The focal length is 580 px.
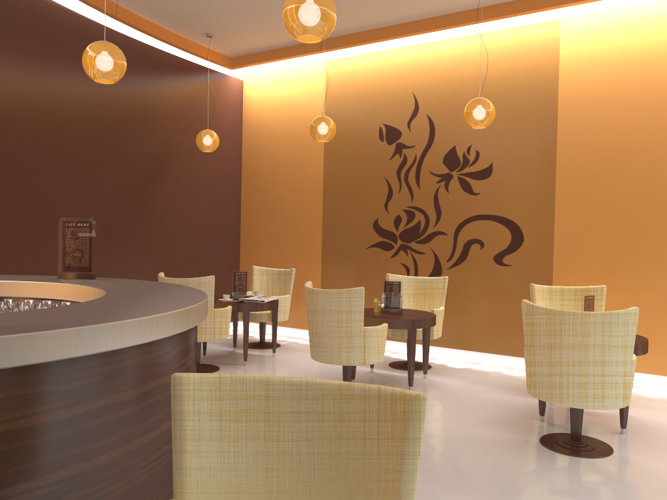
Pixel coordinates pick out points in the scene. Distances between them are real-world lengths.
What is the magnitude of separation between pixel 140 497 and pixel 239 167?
6969 millimetres

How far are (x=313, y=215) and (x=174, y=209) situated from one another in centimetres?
189

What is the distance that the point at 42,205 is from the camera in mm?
5900

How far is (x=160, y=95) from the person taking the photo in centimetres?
747

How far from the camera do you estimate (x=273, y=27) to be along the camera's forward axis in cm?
714

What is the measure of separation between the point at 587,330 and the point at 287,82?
601 cm

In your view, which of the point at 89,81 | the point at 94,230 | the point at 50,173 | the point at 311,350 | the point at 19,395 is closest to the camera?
the point at 19,395

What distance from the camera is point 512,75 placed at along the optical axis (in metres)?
6.63

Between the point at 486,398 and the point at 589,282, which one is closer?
the point at 486,398

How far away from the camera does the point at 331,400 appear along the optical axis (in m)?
1.71

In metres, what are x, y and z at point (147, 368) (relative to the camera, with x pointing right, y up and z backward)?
(-0.74, -0.47, -2.29)

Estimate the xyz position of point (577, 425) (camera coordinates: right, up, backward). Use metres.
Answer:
(1.69, -1.22, -4.01)

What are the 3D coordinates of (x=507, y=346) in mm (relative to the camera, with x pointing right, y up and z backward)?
(2013, -1110, -6674)

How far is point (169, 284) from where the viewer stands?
11.8 ft

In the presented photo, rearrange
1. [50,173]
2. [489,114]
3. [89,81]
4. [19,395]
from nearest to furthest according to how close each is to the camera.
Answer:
[19,395], [489,114], [50,173], [89,81]

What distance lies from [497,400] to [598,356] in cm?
163

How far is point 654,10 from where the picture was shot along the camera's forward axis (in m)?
5.85

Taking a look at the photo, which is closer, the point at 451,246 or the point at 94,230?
the point at 94,230

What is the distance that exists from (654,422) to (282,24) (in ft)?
18.8

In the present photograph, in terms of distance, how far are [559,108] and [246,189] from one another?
4.59 m

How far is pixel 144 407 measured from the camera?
7.46 feet

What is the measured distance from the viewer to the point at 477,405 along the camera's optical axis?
4987mm

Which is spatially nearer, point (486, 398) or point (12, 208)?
point (486, 398)
